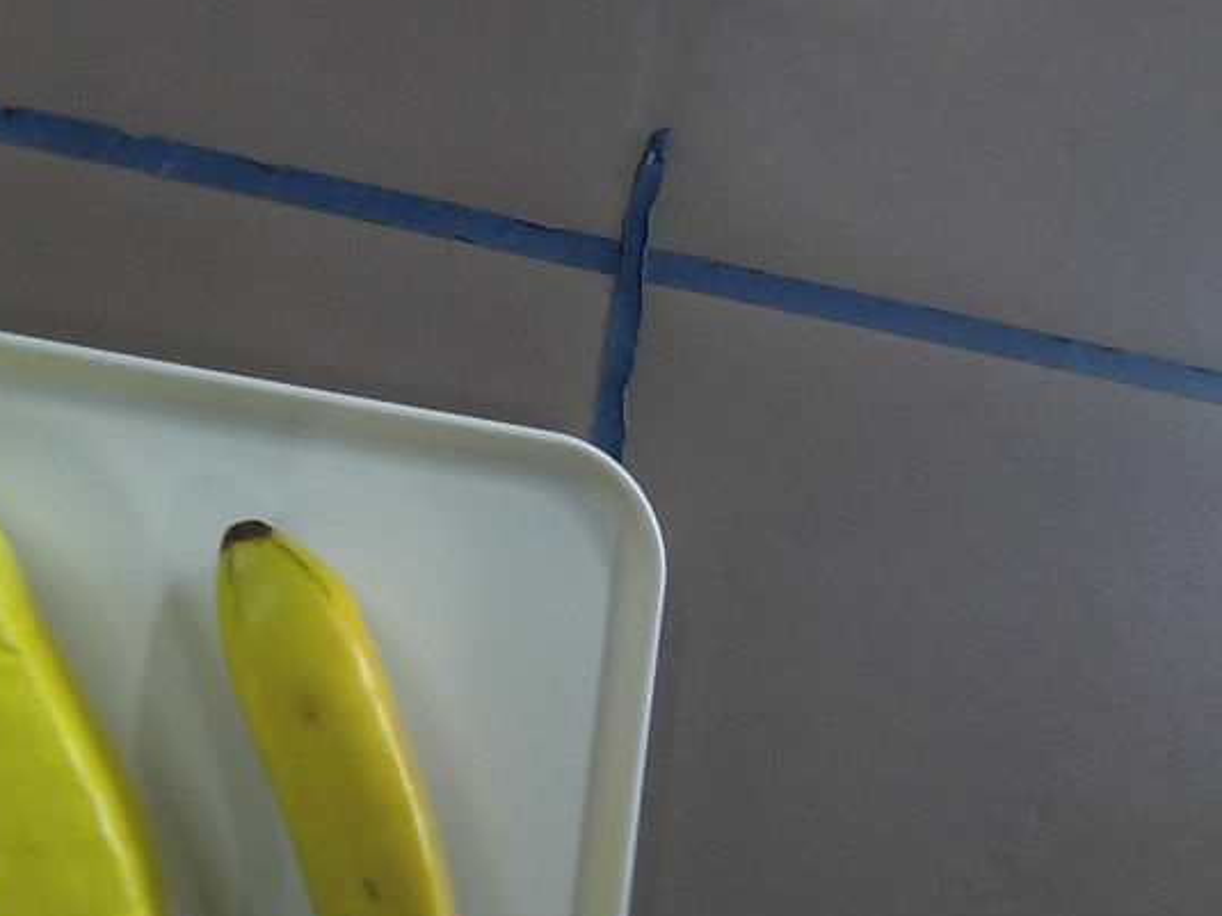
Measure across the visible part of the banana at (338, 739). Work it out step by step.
Actual span ≈ 3.1 cm
Opposite edges: (263, 765), (399, 718)
Apparent span = √((399 − 263)² + (765 − 718)²) = 144 px
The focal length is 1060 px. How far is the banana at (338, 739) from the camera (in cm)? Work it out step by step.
Distance = focal length × actual span ÷ apparent span = 1060 × 3.1 ÷ 144 = 22.8 cm
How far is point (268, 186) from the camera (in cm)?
27.5
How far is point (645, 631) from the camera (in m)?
0.28
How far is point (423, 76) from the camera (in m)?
0.29
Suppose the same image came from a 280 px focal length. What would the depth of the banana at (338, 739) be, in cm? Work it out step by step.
Distance = focal length × actual span ÷ apparent span = 280 × 3.1 ÷ 144 = 6.0 cm
